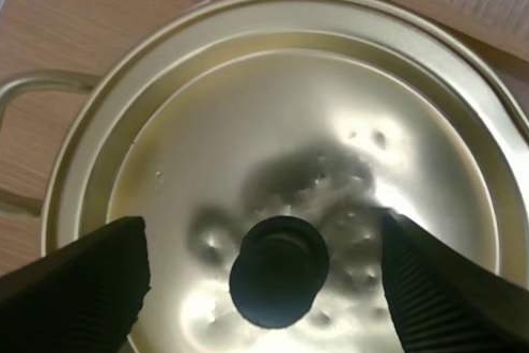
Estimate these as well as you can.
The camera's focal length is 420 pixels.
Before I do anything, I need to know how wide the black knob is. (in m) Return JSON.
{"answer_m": 0.024}

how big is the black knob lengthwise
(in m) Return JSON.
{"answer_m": 0.034}

